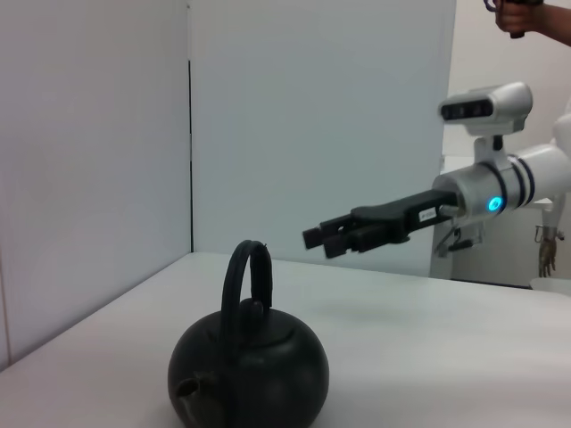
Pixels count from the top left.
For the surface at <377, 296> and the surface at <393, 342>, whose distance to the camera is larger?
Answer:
The surface at <377, 296>
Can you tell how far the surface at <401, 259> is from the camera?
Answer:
34.0 inches
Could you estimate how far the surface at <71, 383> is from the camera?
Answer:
20.7 inches
